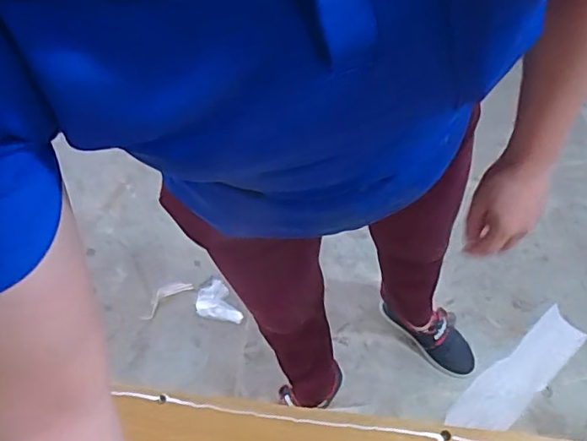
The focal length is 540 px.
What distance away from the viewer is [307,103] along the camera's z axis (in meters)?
0.292

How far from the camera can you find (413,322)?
3.864 ft

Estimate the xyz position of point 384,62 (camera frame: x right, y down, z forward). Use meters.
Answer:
(0.046, -0.080, 0.271)

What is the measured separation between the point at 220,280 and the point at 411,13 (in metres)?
1.186

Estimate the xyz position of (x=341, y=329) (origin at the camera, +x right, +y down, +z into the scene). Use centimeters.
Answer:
(11.6, 25.9, 128.7)

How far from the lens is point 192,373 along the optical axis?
49.23 inches

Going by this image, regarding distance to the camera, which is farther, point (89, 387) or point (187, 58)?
point (89, 387)

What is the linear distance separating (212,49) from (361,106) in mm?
99

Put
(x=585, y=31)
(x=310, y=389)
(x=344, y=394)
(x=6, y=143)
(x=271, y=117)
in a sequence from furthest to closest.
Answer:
(x=344, y=394), (x=310, y=389), (x=585, y=31), (x=271, y=117), (x=6, y=143)

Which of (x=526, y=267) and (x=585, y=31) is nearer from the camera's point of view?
(x=585, y=31)

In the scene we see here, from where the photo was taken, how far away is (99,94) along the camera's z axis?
235 mm

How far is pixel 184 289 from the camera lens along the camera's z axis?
1.383 meters

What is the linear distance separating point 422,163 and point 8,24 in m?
0.328

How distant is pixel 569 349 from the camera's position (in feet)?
2.096

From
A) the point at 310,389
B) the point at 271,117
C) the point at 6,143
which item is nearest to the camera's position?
the point at 6,143

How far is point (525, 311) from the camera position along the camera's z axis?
1.274 meters

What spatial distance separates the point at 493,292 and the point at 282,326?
699mm

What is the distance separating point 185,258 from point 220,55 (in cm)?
121.8

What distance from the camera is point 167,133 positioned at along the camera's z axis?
278 mm

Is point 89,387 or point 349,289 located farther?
point 349,289

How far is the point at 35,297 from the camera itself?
0.920 feet

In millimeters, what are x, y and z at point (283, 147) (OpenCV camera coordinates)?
(-6, -45, 335)

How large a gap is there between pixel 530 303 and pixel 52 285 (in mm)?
1219
